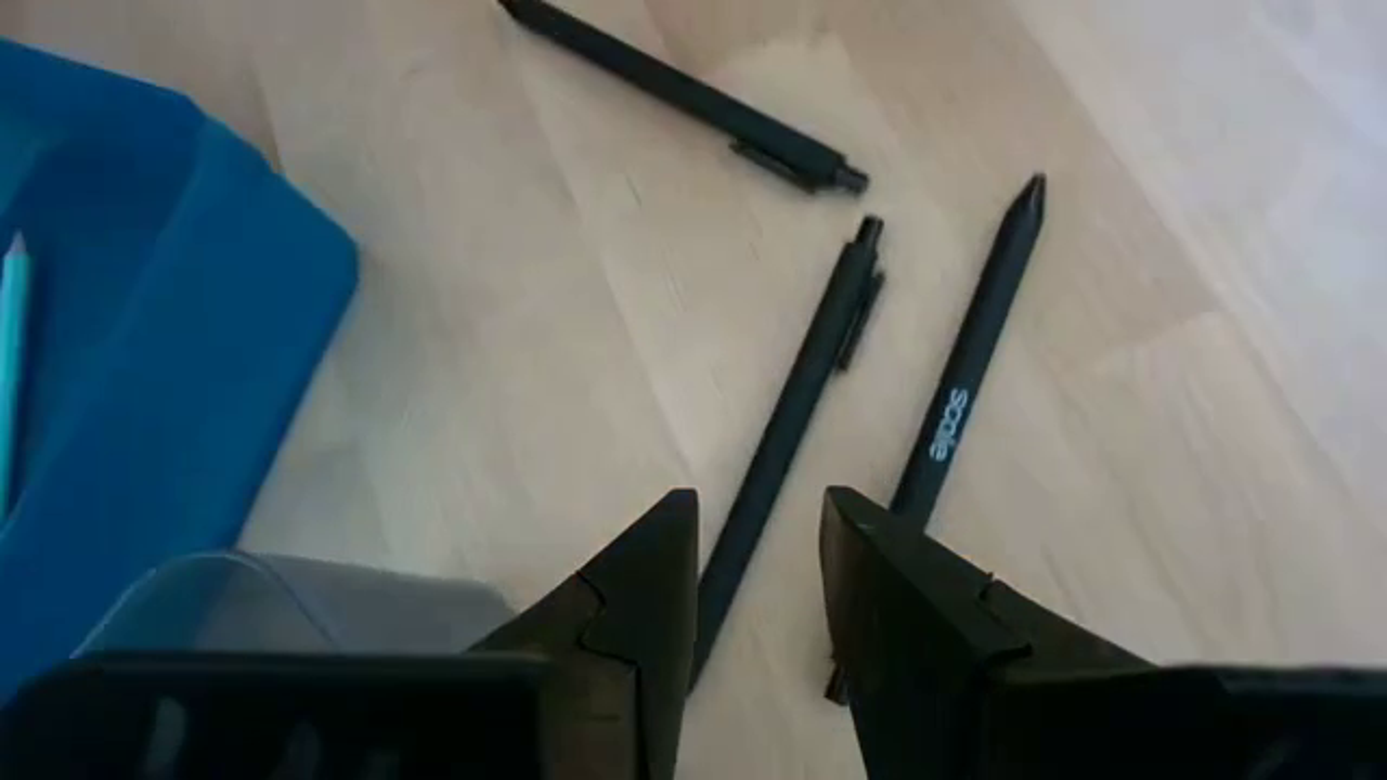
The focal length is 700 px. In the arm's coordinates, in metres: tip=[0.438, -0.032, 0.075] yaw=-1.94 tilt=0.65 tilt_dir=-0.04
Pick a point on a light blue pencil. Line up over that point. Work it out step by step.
Light blue pencil: at (16, 274)
Spot straight below the gripper: (812, 545)
Offset right in the image ≈ -0.283 m
Offset up in the image ≈ 0.099 m
Image right, in the arm's axes = (cos(yaw), sin(yaw)) = (cos(-1.94), sin(-1.94)) = (-0.361, -0.933)
Image up, in the arm's axes = (-sin(yaw), cos(yaw)) = (0.933, -0.361)
Move = offset right × image right + offset up × image up = -0.283 × (-0.361, -0.933) + 0.099 × (0.933, -0.361) = (0.195, 0.228) m
Goal = tip + move = (0.438, -0.032) + (0.195, 0.228) = (0.633, 0.196) m
Distance to move = √(0.195² + 0.228²) = 0.300 m
Lined up before the move (within 0.02 m)? 0.300 ≥ 0.02, so no
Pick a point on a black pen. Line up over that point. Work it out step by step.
Black pen: at (772, 144)
Spot straight below the gripper: (812, 545)
Offset right in the image ≈ -0.006 m
Offset up in the image ≈ 0.112 m
Image right, in the arm's axes = (cos(yaw), sin(yaw)) = (cos(-1.94), sin(-1.94)) = (-0.361, -0.933)
Image up, in the arm's axes = (-sin(yaw), cos(yaw)) = (0.933, -0.361)
Move = offset right × image right + offset up × image up = -0.006 × (-0.361, -0.933) + 0.112 × (0.933, -0.361) = (0.107, -0.035) m
Goal = tip + move = (0.438, -0.032) + (0.107, -0.035) = (0.545, -0.067) m
Distance to move = √(0.107² + (-0.035)²) = 0.113 m
Lined up before the move (within 0.02 m)? 0.113 ≥ 0.02, so no
